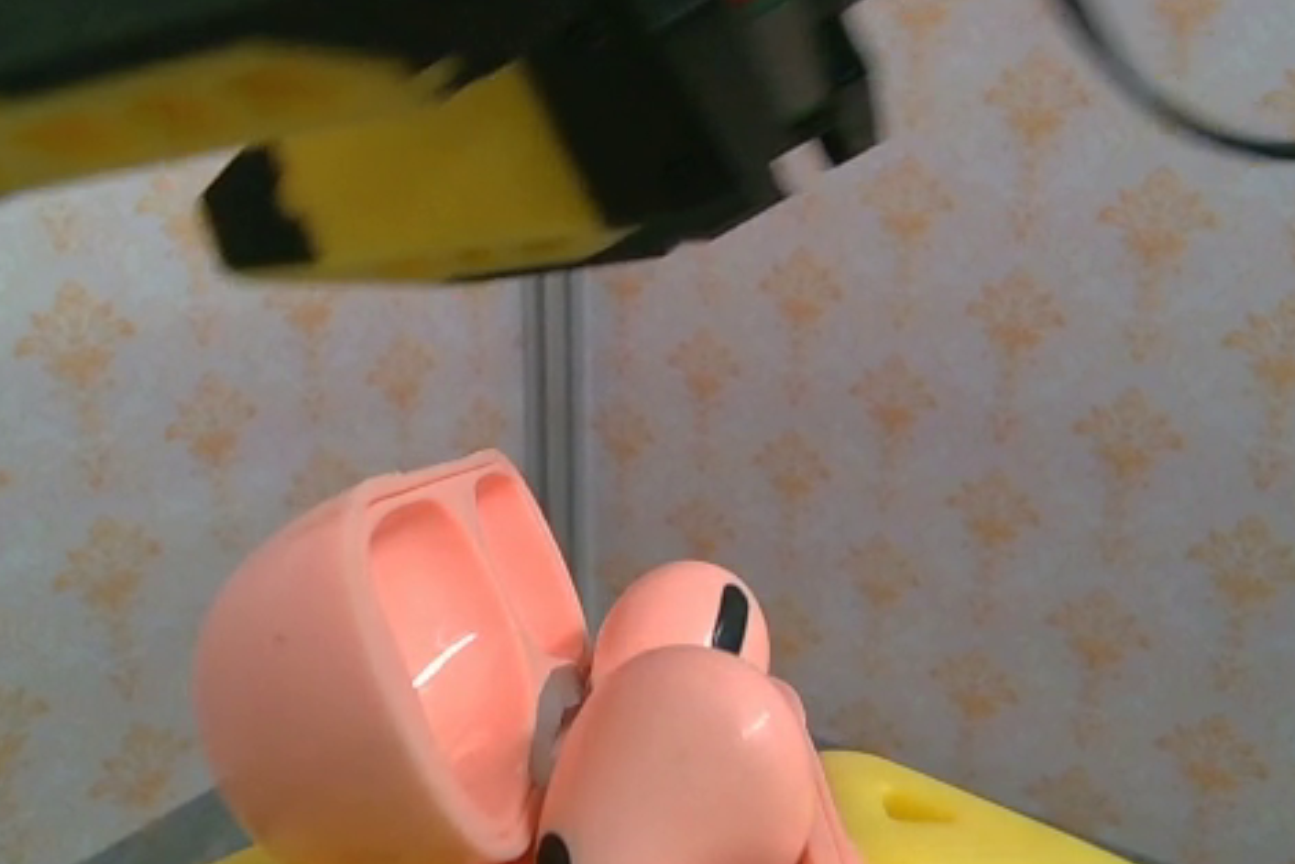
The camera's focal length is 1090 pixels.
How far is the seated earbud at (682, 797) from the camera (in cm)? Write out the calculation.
Physical size ≈ 1.5 cm
Endpoints: (548, 785), (816, 810)
Size in the image = √((816 − 548)² + (810 − 785)²) = 269 px
Distance from the camera = focal length × physical size ÷ size in the image = 1090 × 1.5 ÷ 269 = 6.1 cm
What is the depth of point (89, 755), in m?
0.58
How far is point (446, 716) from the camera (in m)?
0.07
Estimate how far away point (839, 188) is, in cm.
67.9
